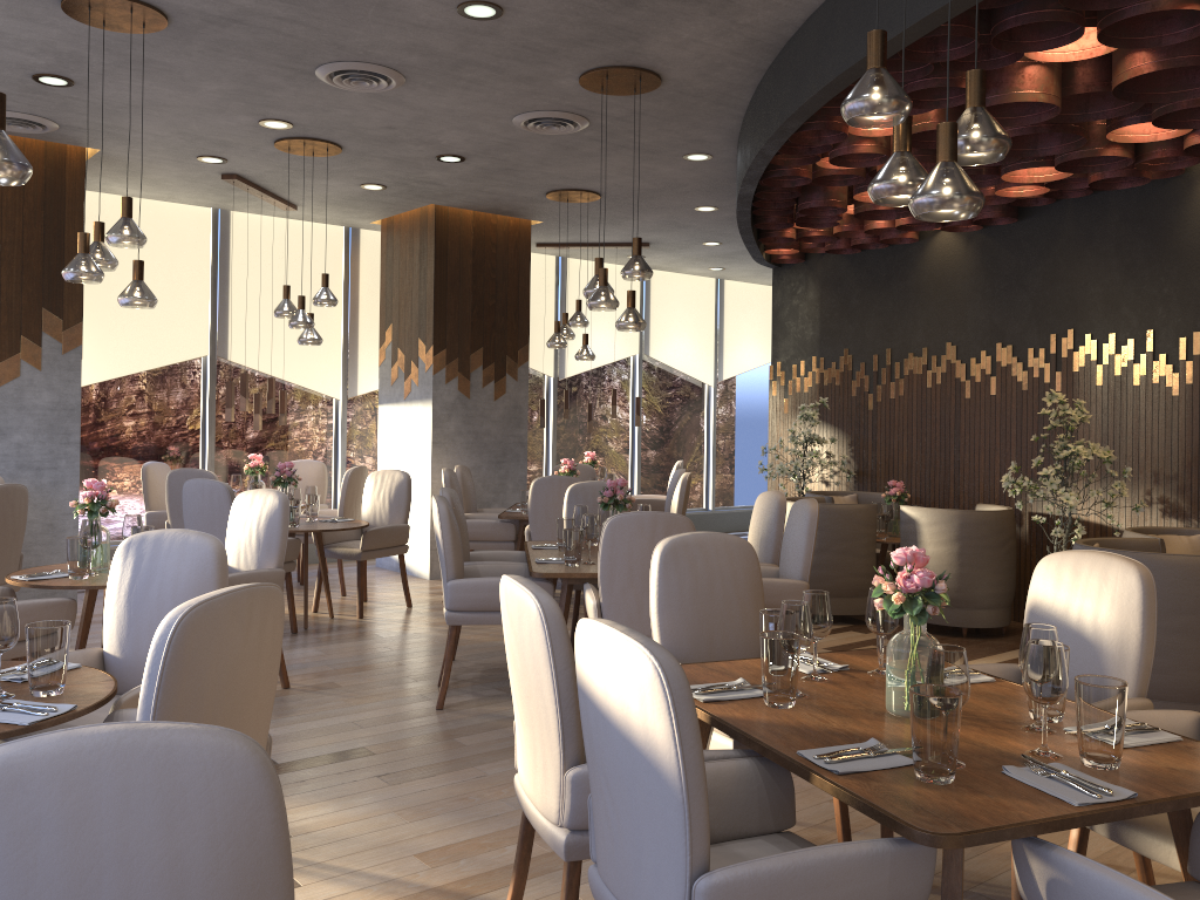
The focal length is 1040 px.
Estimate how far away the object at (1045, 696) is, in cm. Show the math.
Endpoints: (1046, 639), (1046, 760)
True span ≈ 26.2 cm
Span in pixels = 760 − 639 = 121 px
Depth = focal length × true span ÷ span in pixels = 1040 × 26.2 ÷ 121 = 225.2 cm
